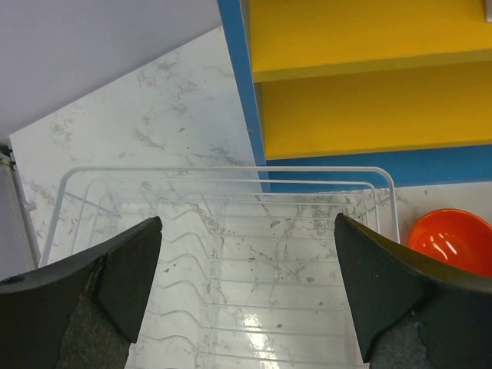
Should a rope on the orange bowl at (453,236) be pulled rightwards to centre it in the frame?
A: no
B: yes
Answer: A
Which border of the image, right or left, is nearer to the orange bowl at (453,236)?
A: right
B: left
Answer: A
